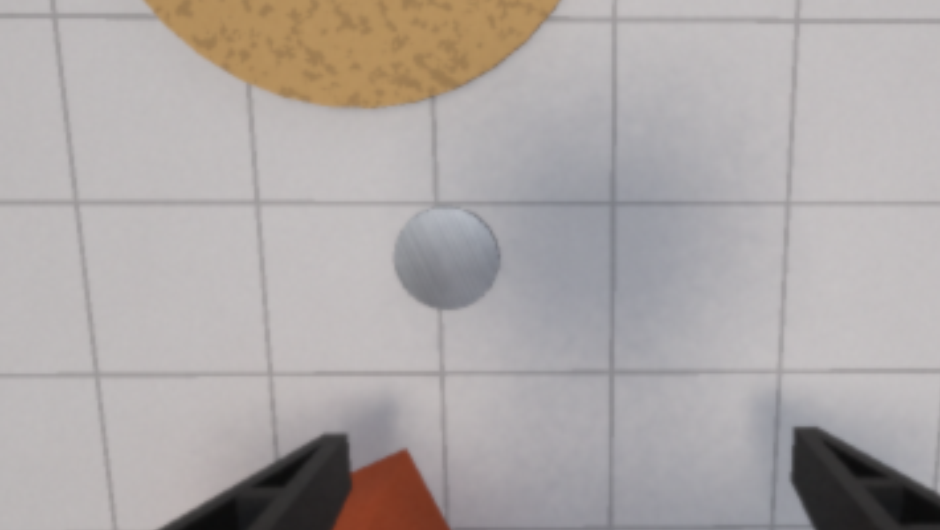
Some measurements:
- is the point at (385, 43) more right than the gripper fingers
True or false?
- false
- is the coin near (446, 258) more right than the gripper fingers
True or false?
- false
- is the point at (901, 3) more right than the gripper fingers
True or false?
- true
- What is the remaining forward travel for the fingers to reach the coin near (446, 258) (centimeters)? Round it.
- The coin near (446, 258): 4 cm.
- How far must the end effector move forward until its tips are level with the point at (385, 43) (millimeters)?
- Around 37 mm forward.
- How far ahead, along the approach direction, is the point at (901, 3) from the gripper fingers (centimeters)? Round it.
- 4 cm or so.
